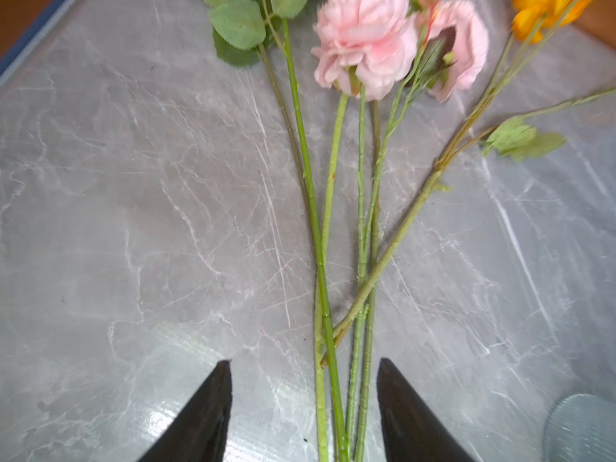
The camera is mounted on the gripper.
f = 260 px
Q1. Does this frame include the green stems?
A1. Yep.

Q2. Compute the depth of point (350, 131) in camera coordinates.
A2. 23.7cm.

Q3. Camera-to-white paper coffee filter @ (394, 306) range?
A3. No white paper coffee filter in view.

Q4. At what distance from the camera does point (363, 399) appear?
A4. 20.0cm.

